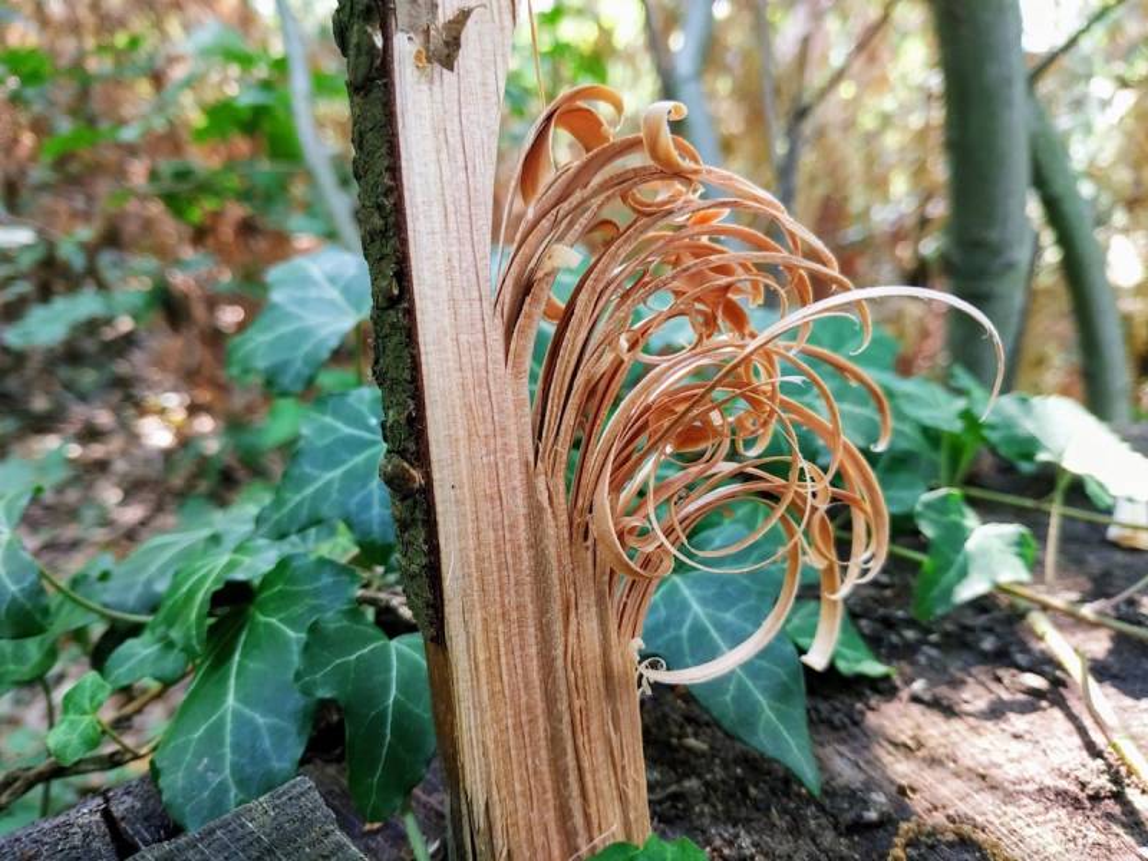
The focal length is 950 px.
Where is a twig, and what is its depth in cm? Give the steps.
Location: (1055, 524)
Endpoints: (1048, 584), (1062, 469)
Apparent size = sqrt((1062 - 1048)**2 + (584 - 469)**2) = 116 px
Physical size ~ 3.5 cm
Distance from the camera = focal length * physical size / apparent size = 950 * 3.5 / 116 = 28.7 cm
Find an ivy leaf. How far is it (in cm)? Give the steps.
Location: (247, 696)
Endpoints: (184, 825), (319, 558)
Apparent size = sqrt((319 - 184)**2 + (825 - 558)**2) = 299 px
Physical size ~ 7.0 cm
Distance from the camera = focal length * physical size / apparent size = 950 * 7.0 / 299 = 22.2 cm
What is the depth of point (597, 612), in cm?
18.4
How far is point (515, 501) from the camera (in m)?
0.17
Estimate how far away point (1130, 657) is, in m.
0.26
